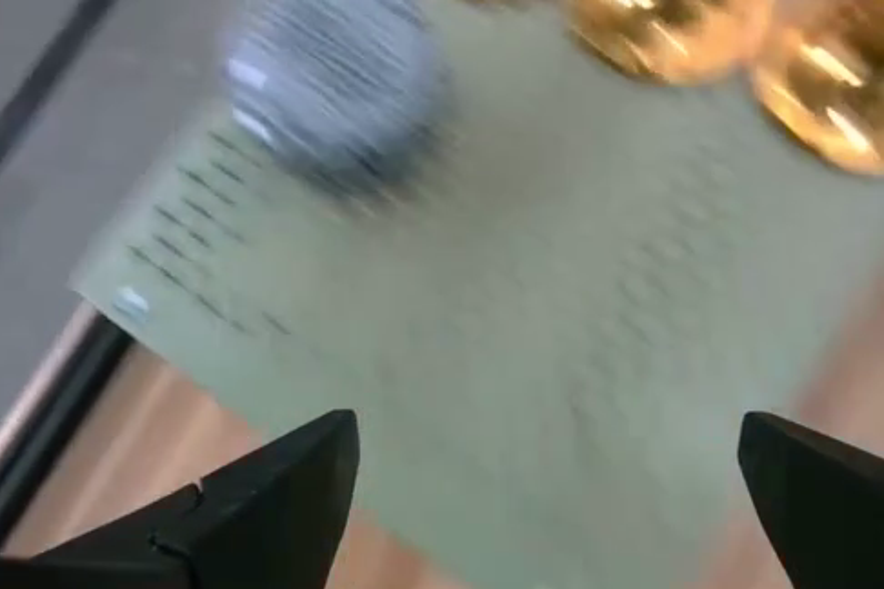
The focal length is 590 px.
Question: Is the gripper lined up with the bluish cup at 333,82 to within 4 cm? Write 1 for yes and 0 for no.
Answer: 0

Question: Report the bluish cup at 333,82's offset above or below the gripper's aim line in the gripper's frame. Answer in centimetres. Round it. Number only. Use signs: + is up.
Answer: 6

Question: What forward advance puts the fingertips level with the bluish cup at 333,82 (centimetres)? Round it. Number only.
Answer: 8

